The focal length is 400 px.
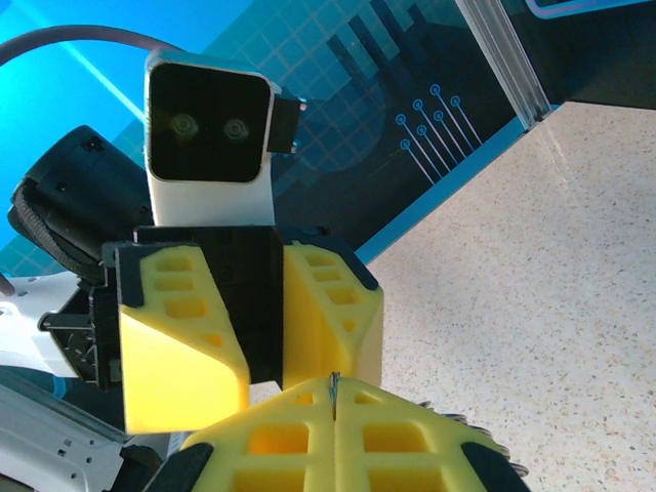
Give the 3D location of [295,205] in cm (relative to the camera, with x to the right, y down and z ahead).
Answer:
(-5.9, -7.8, 70.1)

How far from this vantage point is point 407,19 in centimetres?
61.6

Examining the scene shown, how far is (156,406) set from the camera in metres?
0.097

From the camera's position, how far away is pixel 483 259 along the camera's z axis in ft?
1.674

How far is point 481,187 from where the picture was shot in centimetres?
62.0

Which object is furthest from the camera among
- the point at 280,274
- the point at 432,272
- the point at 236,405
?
the point at 432,272

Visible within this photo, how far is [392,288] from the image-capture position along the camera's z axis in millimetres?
592

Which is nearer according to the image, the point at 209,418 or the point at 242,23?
the point at 209,418

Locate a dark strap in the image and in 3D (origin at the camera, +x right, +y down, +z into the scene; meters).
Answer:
[52,232], at (-0.143, -0.009, 0.205)

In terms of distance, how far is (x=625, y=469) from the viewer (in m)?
0.280

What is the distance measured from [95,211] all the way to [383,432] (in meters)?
0.191

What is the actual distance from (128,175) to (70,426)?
373 millimetres

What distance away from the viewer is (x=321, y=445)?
63 millimetres

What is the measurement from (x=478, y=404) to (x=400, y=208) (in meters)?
0.425

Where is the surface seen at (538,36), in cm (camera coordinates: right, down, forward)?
(30.8, -31.5, 58.5)

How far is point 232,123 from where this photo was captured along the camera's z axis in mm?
150

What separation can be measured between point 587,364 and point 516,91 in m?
0.503

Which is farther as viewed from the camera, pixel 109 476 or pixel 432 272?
pixel 432 272
